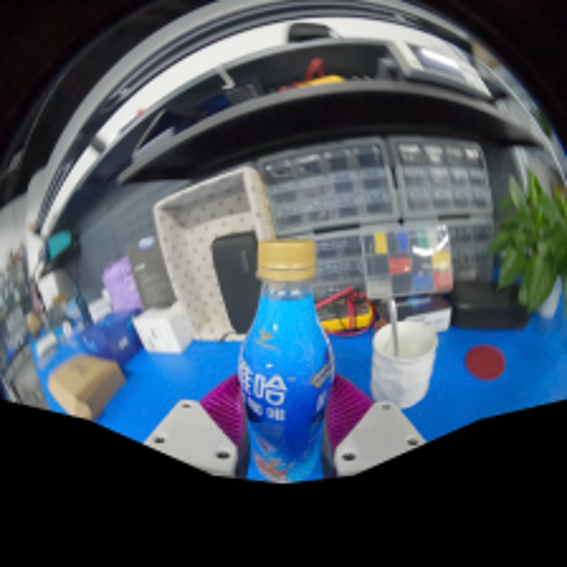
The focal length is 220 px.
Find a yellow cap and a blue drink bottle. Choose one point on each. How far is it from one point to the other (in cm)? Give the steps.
Yellow cap: pixel (287, 259), depth ~ 9.4 cm
Blue drink bottle: pixel (284, 380), depth ~ 9.3 cm
Difference across the image ~ 5.4 cm
Depth difference = 9.4 - 9.3 = 0.1 cm
Straight-line distance = sqrt(difference across the image**2 + depth difference**2) = sqrt(5.4**2 + 0.1**2) = 5.4 cm
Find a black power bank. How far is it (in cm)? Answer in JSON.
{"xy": [224, 254], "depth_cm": 41.8}
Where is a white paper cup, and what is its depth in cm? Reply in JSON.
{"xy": [403, 363], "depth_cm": 19.2}
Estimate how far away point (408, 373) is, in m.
0.194
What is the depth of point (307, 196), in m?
0.433
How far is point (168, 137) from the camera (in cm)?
36.4
